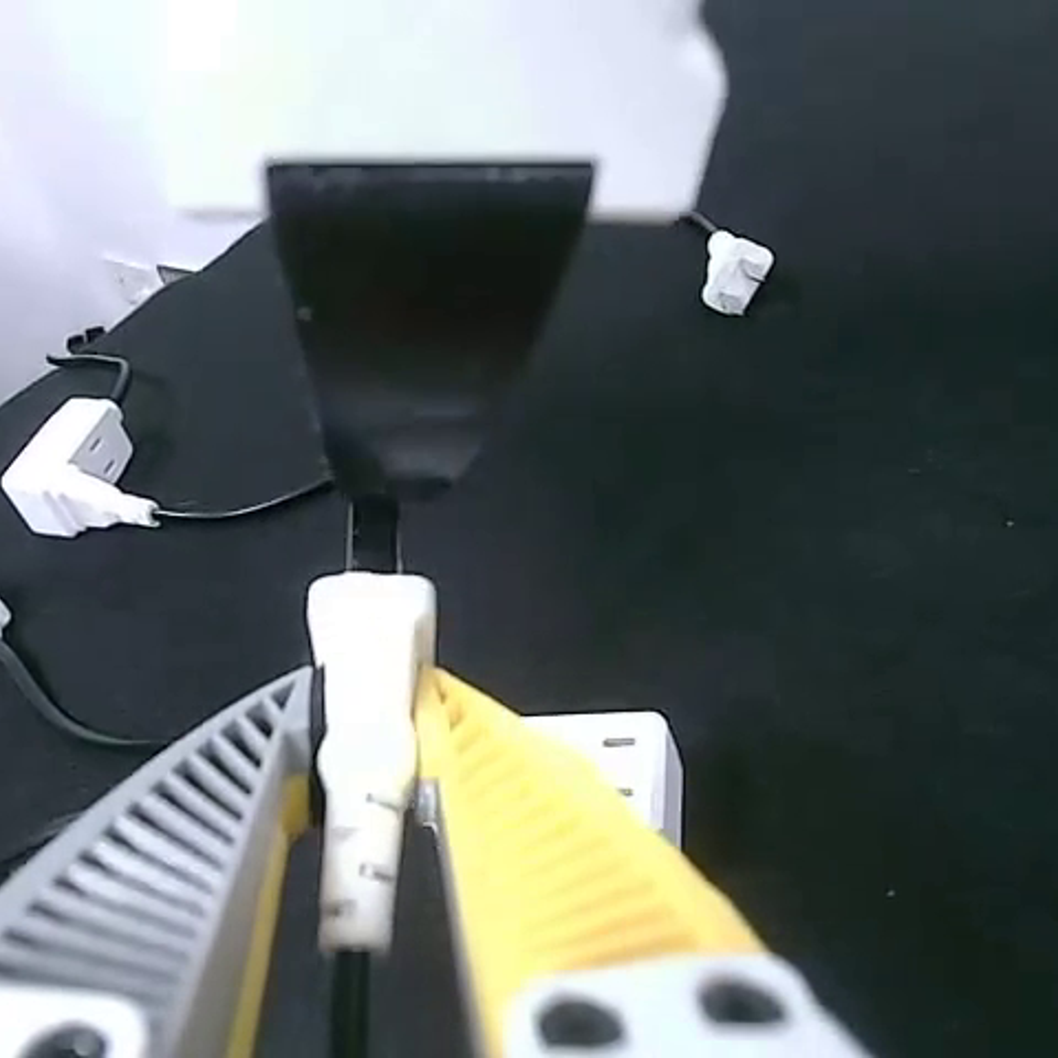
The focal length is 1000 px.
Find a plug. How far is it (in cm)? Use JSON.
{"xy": [58, 483], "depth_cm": 34.3}
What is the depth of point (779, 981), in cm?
7.8
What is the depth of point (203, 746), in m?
0.117
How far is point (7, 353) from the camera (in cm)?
147.0
